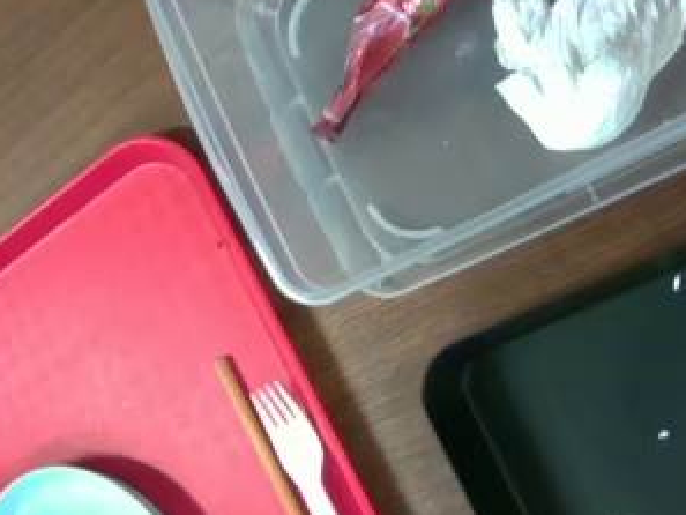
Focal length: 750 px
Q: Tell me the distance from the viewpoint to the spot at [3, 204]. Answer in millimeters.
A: 483 mm
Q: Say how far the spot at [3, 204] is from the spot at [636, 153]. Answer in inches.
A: 15.1 in
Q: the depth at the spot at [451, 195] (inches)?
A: 14.8 in
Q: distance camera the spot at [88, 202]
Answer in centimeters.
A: 45.3 cm
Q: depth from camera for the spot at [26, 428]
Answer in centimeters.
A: 47.3 cm
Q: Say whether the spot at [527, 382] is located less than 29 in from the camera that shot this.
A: yes
